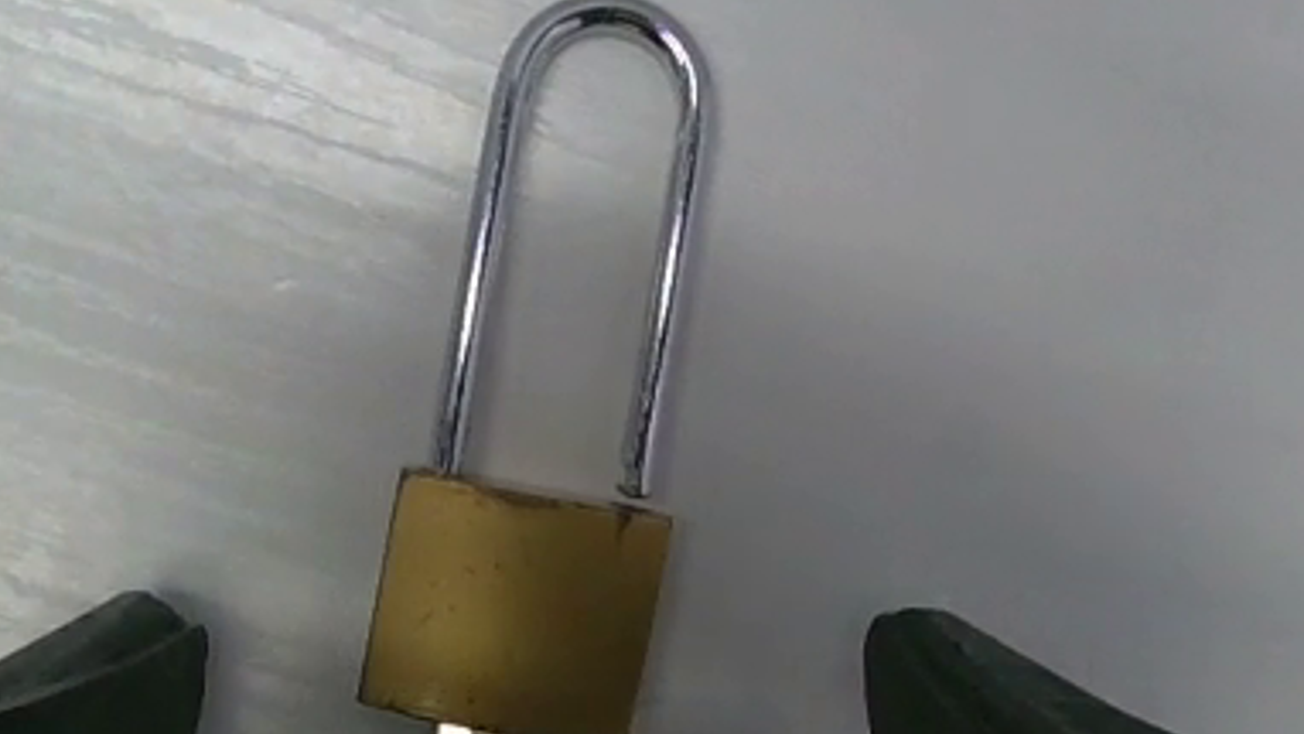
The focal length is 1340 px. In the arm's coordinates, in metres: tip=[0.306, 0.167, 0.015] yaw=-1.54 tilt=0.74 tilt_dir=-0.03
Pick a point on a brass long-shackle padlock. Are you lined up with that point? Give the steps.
Brass long-shackle padlock: at (520, 605)
Where the gripper would land if lowered vertically: (528, 631)
Offset right in the picture ≈ -0.001 m
Offset up in the picture ≈ 0.004 m
Picture right, in the arm's axes = (cos(yaw), sin(yaw)) = (cos(-1.54), sin(-1.54)) = (0.031, -1.000)
Picture up, in the arm's axes = (-sin(yaw), cos(yaw)) = (1.000, 0.031)
Move = offset right × picture right + offset up × picture up = -0.001 × (0.031, -1.000) + 0.004 × (1.000, 0.031) = (0.004, 0.001) m
New position = tip + move = (0.306, 0.167) + (0.004, 0.001) = (0.310, 0.168) m
Distance to move = √(0.004² + 0.001²) = 0.004 m
Lined up (within 0.02 m)? 0.004 < 0.02, so yes
